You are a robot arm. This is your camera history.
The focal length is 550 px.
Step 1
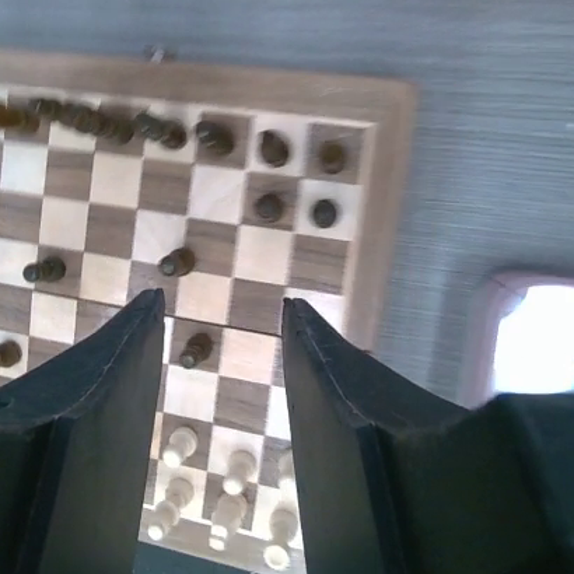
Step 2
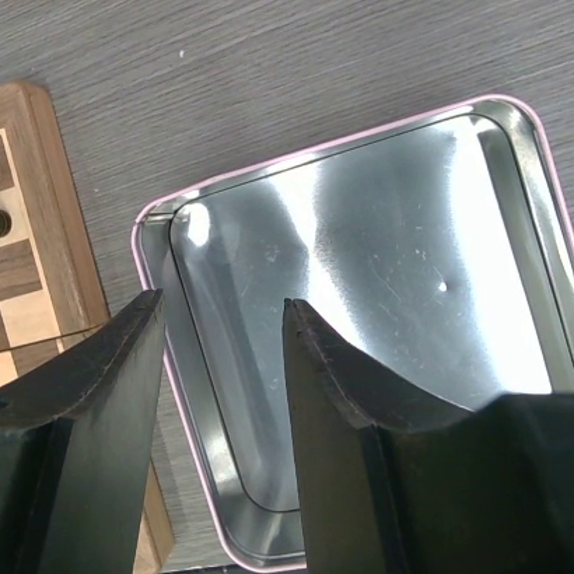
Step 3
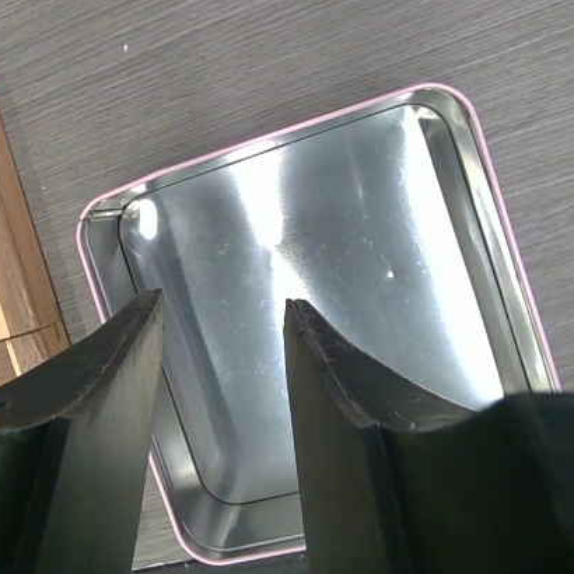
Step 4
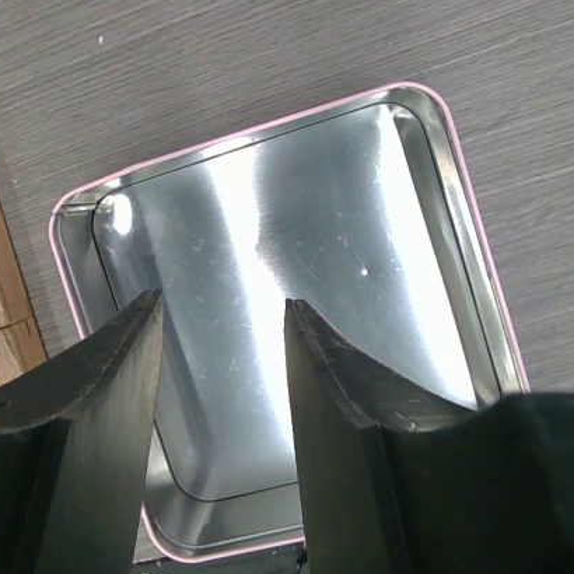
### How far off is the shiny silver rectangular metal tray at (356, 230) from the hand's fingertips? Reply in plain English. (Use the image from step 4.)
Measured from the fingertips, the shiny silver rectangular metal tray at (356, 230) is 0.15 metres away.

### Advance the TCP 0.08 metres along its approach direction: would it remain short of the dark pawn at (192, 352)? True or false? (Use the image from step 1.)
false

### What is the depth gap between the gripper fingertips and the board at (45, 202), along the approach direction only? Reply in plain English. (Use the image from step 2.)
Looking down the gripper's axis, the fingertips are behind the board at (45, 202) by 0.13 metres.

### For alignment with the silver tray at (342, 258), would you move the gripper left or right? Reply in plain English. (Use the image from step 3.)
To line up with the silver tray at (342, 258), the gripper must shift right.

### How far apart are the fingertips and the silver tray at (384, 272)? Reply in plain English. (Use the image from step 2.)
The silver tray at (384, 272) sits 0.16 metres from the gripper's fingertips.

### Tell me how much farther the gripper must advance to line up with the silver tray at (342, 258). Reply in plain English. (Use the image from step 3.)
In the gripper's forward direction, the gap from the tips to the silver tray at (342, 258) measures 0.09 metres.

